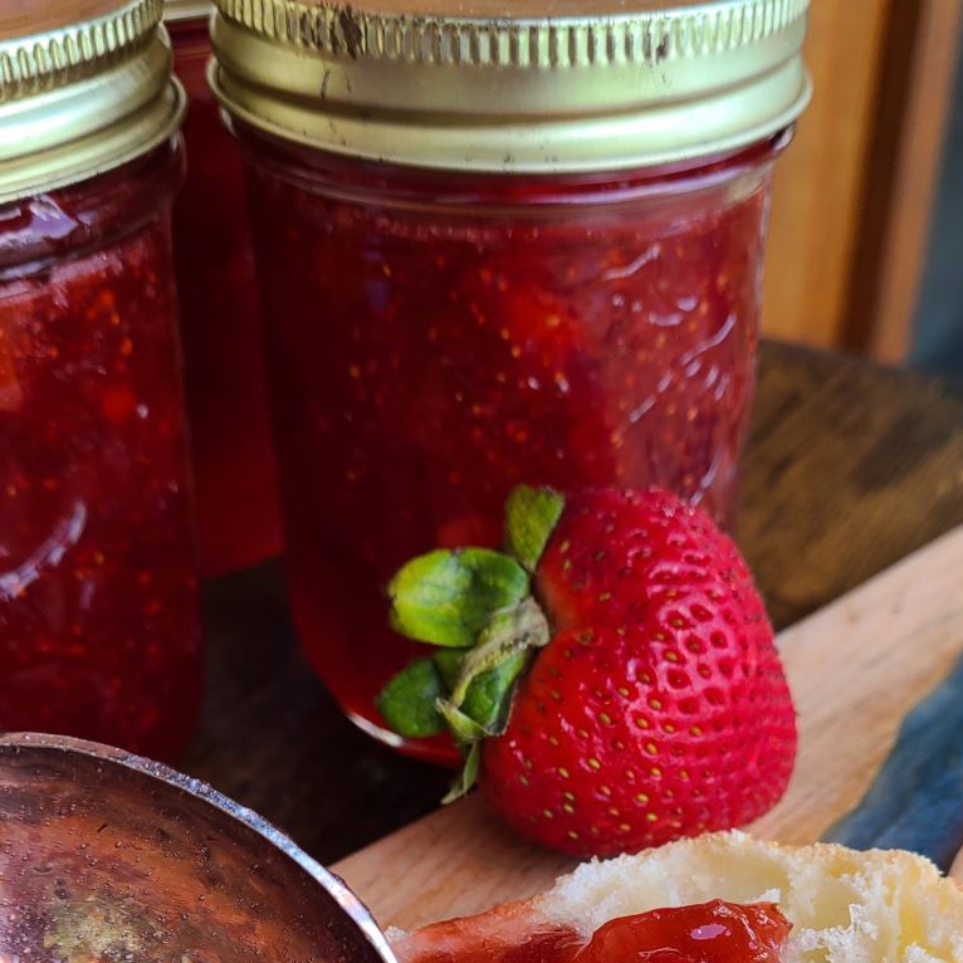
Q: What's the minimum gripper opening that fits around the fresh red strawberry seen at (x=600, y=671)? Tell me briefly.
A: Close to 40mm.
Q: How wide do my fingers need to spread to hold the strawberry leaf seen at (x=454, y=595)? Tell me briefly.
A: 11mm, roughly.
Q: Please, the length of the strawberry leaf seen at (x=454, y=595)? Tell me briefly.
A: Best guess, 16mm.
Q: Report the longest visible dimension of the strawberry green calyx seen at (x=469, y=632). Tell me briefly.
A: 35mm.
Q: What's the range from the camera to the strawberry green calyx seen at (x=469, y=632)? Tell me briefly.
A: 261mm, roughly.
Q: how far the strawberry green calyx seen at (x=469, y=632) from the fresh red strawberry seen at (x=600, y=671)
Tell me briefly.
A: Looks like 16mm.
